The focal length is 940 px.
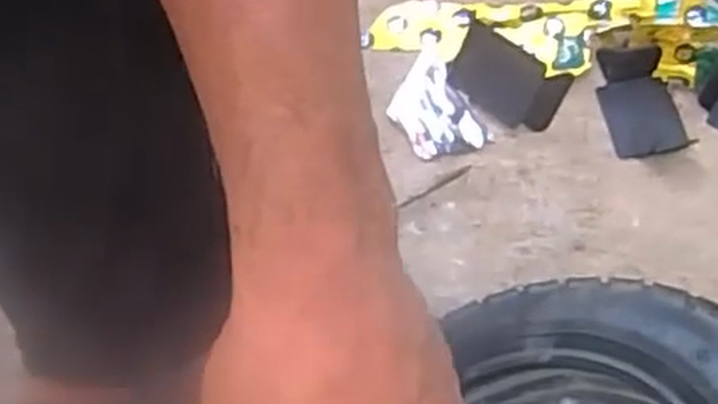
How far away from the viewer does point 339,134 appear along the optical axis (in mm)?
271

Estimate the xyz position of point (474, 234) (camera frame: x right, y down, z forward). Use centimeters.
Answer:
(9.1, 2.6, 72.9)

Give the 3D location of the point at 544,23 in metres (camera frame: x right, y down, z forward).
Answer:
(0.164, -0.157, 0.831)

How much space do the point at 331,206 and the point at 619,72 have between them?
23.72 inches

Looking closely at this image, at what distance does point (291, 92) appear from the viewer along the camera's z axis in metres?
0.261

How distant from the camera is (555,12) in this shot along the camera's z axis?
83.4 cm

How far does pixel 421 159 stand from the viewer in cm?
76.4

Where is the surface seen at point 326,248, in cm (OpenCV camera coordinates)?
(-0.9, 1.3, 27.1)

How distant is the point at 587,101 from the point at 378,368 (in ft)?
1.854

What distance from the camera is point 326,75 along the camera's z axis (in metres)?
0.267

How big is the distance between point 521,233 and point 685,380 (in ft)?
0.922

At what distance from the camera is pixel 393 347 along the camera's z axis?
11.36 inches

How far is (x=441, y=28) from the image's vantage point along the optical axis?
84.9cm

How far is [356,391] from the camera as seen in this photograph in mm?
279

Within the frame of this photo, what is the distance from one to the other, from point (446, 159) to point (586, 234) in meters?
0.127

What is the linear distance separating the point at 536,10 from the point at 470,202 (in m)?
0.207

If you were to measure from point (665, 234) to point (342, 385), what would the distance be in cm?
50.8

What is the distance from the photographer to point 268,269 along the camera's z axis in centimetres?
27.0
